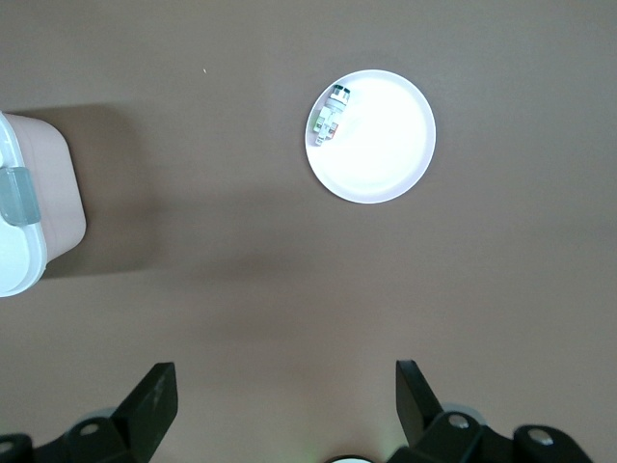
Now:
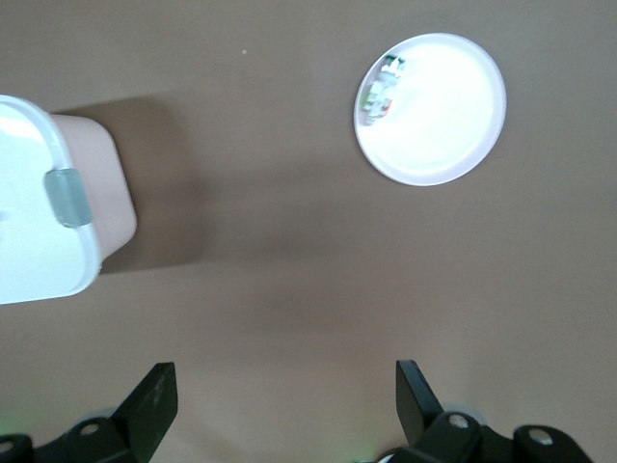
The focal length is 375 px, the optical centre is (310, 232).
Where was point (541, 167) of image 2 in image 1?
[467, 192]
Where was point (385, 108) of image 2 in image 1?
[332, 131]
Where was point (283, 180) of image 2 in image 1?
[236, 193]
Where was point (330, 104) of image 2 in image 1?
[283, 125]
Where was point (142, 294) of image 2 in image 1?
[86, 300]
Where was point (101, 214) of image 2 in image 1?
[50, 215]
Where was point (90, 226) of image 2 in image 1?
[37, 225]
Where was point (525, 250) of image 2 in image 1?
[454, 266]
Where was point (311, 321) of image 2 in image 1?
[258, 330]
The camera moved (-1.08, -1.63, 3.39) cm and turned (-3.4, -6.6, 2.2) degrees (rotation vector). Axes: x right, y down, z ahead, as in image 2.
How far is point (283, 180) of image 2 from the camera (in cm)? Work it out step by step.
Match in image 1: (236, 193)
Lens distortion: small
Without the rotation = (236, 193) rotated by (3.4, 6.6, -2.2) degrees = (278, 173)
Shift in y = 173 - 180 = -7 px, too small to triangulate
Depth by eye ≈ 53.8 cm
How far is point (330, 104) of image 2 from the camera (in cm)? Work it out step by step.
Match in image 1: (283, 125)
Lens distortion: small
Without the rotation = (283, 125) rotated by (3.4, 6.6, -2.2) degrees = (322, 101)
Shift in x = 322 - 330 = -8 px, too small to triangulate
Depth by eye ≈ 50.0 cm
